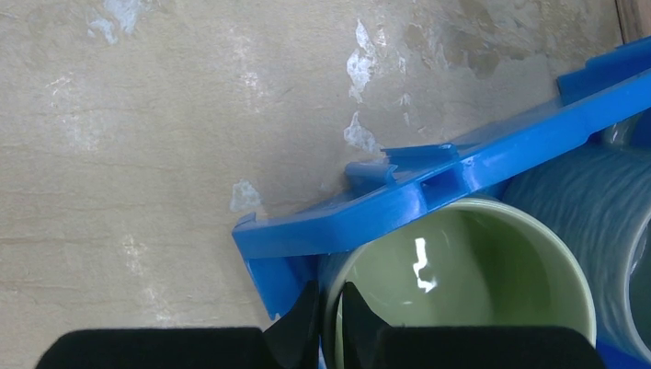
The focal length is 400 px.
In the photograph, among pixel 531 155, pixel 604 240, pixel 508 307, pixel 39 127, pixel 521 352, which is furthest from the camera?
pixel 39 127

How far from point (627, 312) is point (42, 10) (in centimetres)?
28.3

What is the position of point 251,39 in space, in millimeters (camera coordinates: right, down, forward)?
(-38, -75, 207)

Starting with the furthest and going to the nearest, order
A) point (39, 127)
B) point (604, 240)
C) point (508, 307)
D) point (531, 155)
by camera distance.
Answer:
point (39, 127) > point (508, 307) > point (604, 240) > point (531, 155)

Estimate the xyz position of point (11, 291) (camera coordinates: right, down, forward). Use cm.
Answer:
(-15.7, 5.3, 20.2)

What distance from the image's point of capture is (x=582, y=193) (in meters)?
0.167

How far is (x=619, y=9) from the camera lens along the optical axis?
0.754 ft

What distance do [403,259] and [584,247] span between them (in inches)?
3.24

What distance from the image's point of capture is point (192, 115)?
20.6cm

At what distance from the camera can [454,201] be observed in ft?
0.373

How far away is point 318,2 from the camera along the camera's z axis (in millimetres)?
210

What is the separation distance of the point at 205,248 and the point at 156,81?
3.50 inches

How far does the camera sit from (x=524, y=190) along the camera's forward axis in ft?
0.656

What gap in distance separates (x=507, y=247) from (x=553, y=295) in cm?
2.9

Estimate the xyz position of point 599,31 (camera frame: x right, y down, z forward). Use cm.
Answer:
(16.3, -9.1, 23.1)

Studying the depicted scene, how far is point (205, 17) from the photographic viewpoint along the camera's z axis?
203 mm

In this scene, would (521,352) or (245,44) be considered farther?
(245,44)

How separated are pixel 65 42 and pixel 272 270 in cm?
15.2

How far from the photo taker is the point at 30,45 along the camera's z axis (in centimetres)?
19.5

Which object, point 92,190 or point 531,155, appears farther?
point 92,190

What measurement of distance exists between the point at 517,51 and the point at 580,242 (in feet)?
0.400

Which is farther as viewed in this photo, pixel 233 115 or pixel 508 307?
pixel 233 115

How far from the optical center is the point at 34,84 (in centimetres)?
19.6
